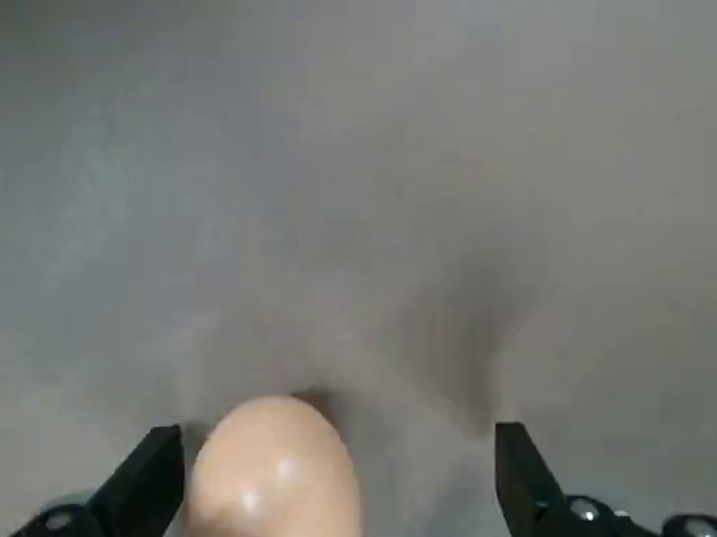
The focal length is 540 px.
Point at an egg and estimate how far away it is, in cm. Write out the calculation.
Location: (275, 504)
Edges: (190, 483), (356, 483)
Size in pixels = 356 − 190 = 166 px
Actual size ≈ 3.9 cm
Distance = focal length × actual size / size in pixels = 540 × 3.9 / 166 = 12.7 cm
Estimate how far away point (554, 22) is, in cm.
16.9
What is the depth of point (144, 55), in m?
0.15
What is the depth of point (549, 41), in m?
0.17
